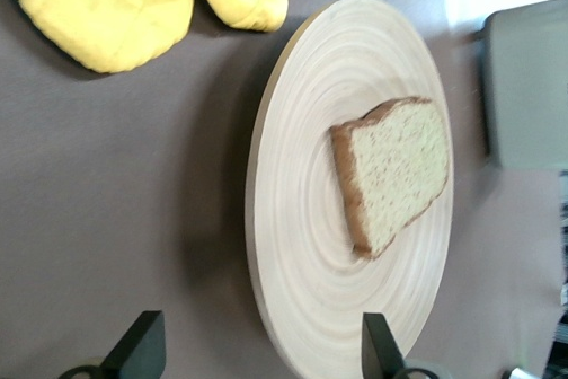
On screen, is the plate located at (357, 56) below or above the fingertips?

above

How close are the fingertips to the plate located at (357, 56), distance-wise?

24.6cm

